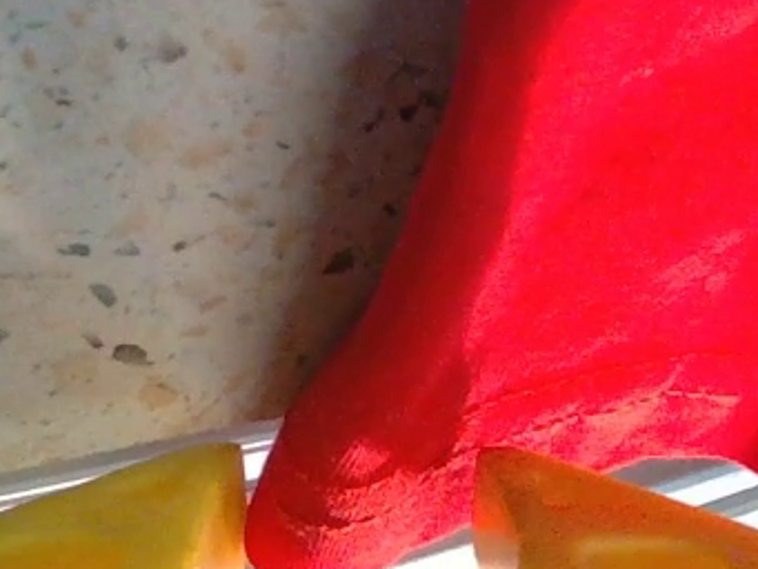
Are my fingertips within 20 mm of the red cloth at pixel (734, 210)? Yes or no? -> no
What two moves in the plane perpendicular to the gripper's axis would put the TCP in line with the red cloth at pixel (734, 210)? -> right by 37 mm; up by 31 mm
